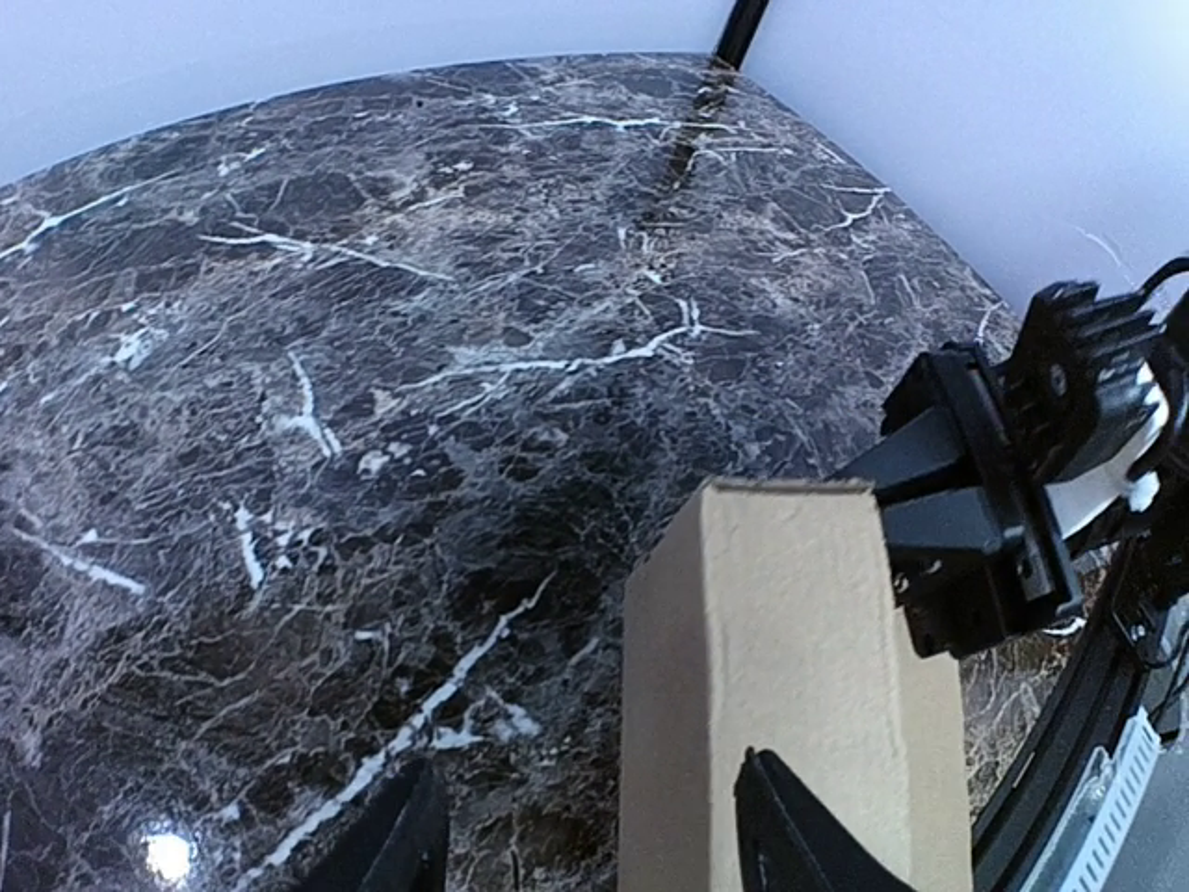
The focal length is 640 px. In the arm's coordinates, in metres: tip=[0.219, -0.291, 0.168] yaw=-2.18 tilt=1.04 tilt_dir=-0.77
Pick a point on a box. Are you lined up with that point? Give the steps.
Box: pixel (766, 630)
Going straight down, the gripper lands at: (488, 812)
Offset right in the picture ≈ 0.047 m
Offset up in the picture ≈ 0.036 m
Picture right, in the arm's axes = (cos(yaw), sin(yaw)) = (cos(-2.18), sin(-2.18)) = (-0.572, -0.820)
Picture up, in the arm's axes = (-sin(yaw), cos(yaw)) = (0.820, -0.572)
Move = offset right × picture right + offset up × picture up = 0.047 × (-0.572, -0.820) + 0.036 × (0.820, -0.572) = (0.003, -0.059) m
New position = tip + move = (0.219, -0.291) + (0.003, -0.059) = (0.222, -0.350) m
Length of the move = √(0.003² + (-0.059)²) = 0.059 m
Lined up (within 0.02 m)? 0.059 ≥ 0.02, so no
